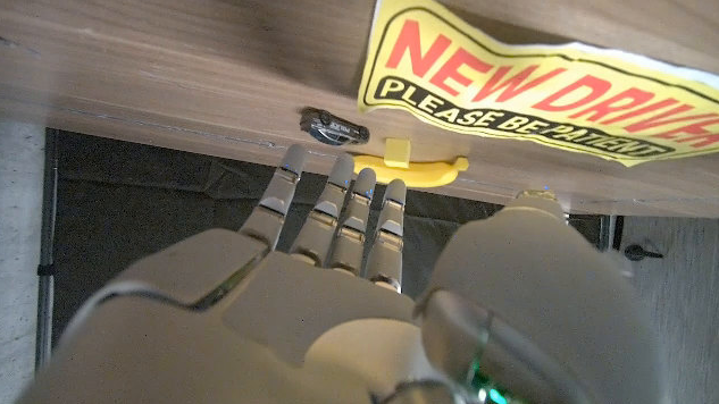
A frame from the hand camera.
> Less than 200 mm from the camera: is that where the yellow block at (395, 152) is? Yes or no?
no
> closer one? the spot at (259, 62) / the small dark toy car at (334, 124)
the spot at (259, 62)
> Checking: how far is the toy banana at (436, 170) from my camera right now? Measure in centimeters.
about 35.8 cm
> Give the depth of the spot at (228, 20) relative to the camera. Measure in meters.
about 0.141 m
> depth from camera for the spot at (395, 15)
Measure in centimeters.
about 11.8 cm
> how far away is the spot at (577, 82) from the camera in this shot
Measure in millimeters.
about 142 mm
